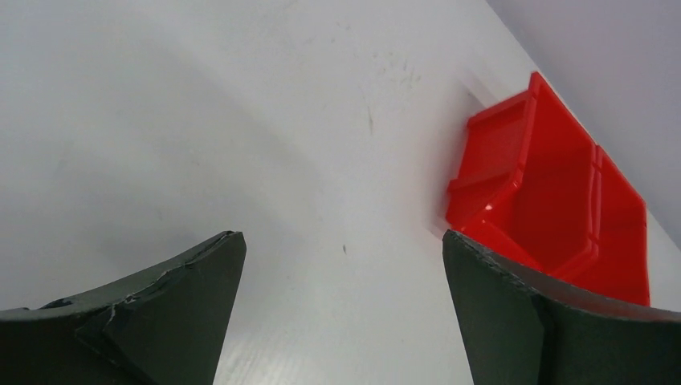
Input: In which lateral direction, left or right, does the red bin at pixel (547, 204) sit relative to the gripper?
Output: Right.
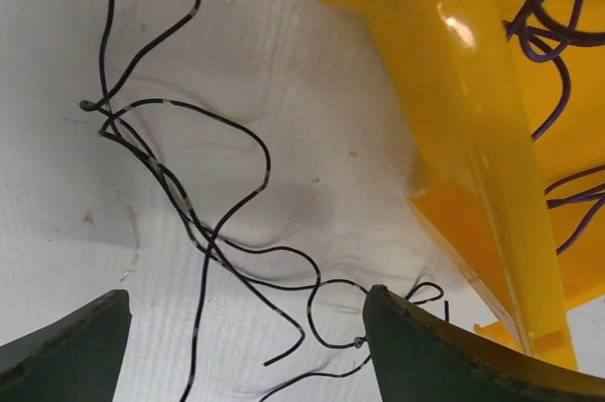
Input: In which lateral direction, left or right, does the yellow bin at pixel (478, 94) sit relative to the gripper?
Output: Right.
